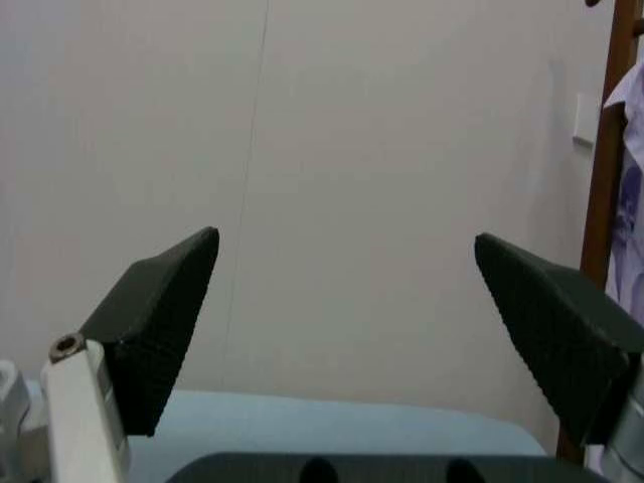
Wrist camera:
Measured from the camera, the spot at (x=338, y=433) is 546 millimeters away.
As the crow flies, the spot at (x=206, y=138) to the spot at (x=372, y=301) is 381 millimeters.
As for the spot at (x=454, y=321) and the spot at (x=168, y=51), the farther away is the spot at (x=454, y=321).
